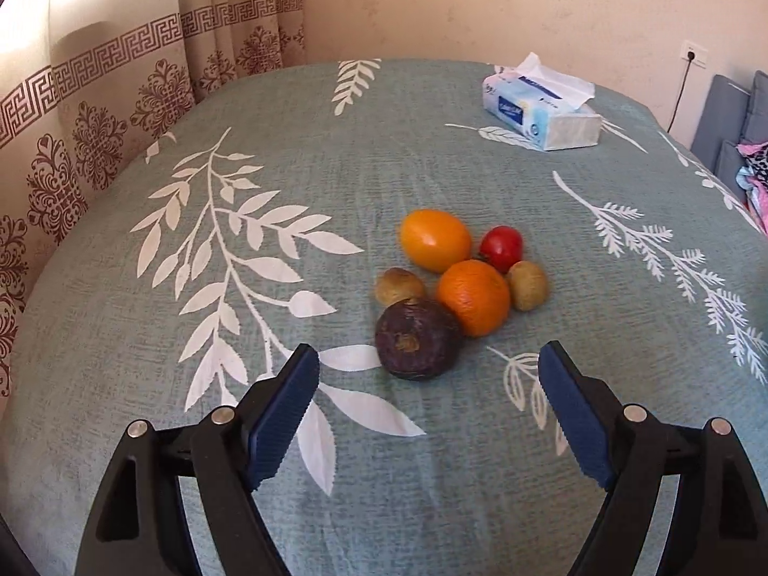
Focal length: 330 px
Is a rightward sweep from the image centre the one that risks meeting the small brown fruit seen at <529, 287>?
yes
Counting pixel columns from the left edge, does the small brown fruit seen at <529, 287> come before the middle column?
no
